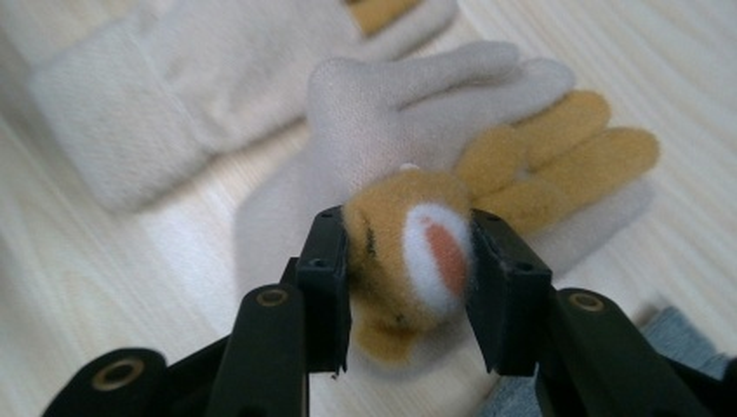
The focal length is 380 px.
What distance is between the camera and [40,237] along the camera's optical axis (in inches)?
6.80

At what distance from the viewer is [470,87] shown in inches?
5.75

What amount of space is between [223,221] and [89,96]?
3.63 inches

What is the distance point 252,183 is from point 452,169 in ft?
0.312

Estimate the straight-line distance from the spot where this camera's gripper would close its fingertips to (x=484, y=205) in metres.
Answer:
0.028

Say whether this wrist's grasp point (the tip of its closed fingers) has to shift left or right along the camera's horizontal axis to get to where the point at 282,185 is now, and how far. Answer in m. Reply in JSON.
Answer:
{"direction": "left", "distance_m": 0.044}

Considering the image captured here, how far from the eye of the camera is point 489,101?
0.139m

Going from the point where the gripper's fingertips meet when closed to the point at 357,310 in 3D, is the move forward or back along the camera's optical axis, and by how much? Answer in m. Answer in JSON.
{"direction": "back", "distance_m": 0.020}

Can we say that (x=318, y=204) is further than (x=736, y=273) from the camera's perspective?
No

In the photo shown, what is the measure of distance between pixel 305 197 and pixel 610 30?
17.1cm

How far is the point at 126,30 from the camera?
0.187 metres

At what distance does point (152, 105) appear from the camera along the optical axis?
181mm

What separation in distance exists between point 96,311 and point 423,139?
161mm

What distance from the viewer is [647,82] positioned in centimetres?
18.0

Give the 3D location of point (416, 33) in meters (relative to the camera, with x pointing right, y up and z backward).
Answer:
(0.024, 0.086, -0.185)

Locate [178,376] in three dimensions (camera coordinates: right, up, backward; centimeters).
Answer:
(-3.0, -2.7, -6.0)

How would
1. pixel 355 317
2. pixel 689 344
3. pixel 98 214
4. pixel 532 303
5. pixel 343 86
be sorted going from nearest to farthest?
pixel 532 303 → pixel 355 317 → pixel 343 86 → pixel 689 344 → pixel 98 214

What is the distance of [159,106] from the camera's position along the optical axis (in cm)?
18.1

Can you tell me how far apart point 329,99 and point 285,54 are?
0.253 feet

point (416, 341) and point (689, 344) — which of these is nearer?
point (416, 341)

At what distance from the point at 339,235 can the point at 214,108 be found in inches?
5.01

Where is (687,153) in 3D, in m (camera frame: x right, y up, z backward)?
(0.148, 0.025, -0.174)

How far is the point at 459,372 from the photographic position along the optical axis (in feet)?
0.527

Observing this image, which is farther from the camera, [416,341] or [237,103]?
[237,103]

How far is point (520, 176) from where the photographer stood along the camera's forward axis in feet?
0.414

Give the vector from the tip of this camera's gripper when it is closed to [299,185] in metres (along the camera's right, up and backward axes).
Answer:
(-0.035, 0.015, -0.031)

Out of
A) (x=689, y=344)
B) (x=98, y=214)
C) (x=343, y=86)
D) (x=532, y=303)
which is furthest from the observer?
(x=98, y=214)
